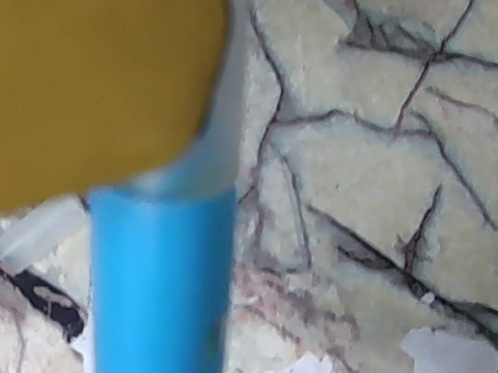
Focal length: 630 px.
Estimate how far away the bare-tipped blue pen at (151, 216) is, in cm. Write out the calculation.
Physical size ≈ 1.7 cm
Opposite edges: (91, 216), (233, 218)
Apparent size = √((233 - 91)² + (218 - 216)²) = 142 px
Depth = focal length · physical size / apparent size = 630 · 1.7 / 142 = 7.5 cm
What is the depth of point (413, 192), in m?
0.203
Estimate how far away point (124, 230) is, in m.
0.071
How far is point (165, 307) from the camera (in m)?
0.071
